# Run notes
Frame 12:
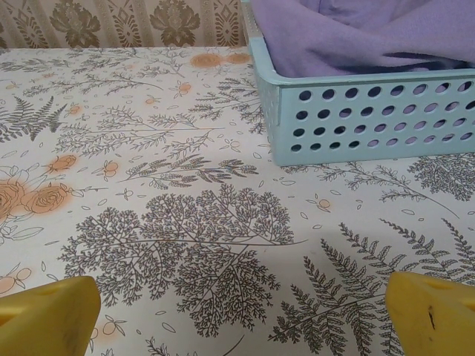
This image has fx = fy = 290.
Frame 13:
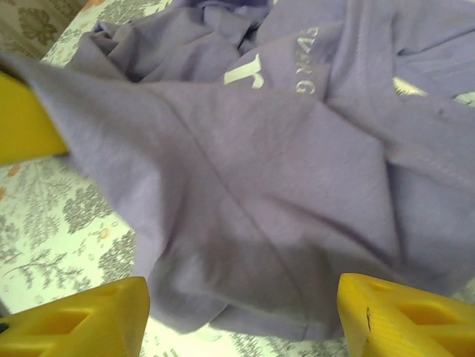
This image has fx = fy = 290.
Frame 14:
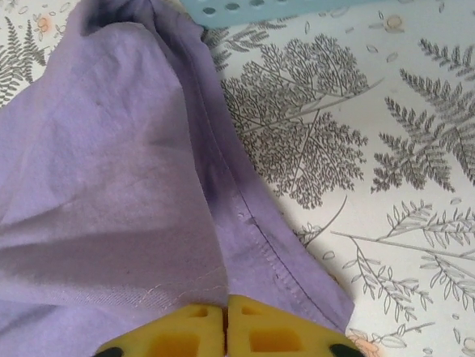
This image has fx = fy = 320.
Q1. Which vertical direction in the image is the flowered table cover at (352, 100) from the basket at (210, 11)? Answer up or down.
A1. down

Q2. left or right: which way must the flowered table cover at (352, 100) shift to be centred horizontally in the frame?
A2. left

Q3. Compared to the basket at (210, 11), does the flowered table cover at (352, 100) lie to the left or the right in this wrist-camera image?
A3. right

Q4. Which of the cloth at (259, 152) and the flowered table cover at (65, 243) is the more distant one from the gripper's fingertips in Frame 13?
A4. flowered table cover

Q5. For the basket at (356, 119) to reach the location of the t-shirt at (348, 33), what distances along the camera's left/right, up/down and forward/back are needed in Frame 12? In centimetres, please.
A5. left by 2, up by 4, back by 4

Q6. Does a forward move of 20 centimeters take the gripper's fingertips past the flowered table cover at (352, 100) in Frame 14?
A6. Yep

